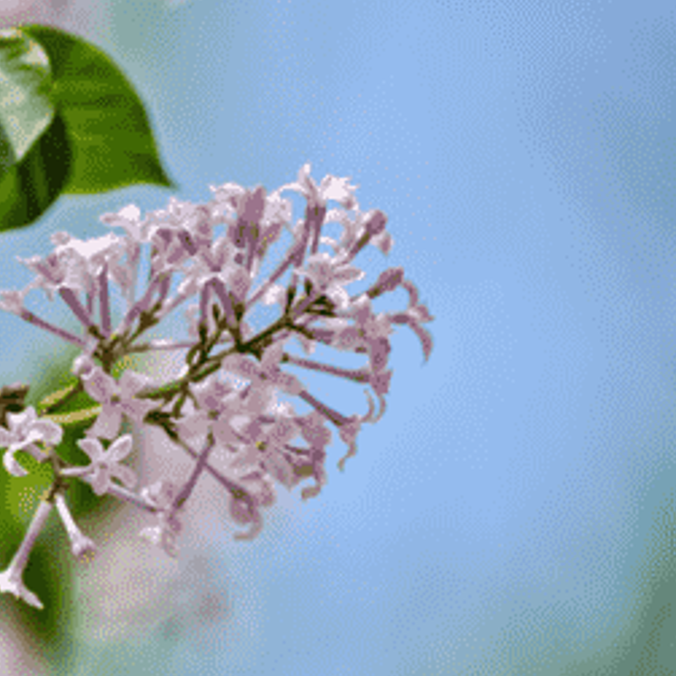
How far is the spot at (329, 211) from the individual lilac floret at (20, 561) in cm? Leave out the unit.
6.7
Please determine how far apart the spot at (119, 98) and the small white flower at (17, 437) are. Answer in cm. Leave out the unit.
5.7
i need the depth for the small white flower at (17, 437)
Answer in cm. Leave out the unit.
19.1
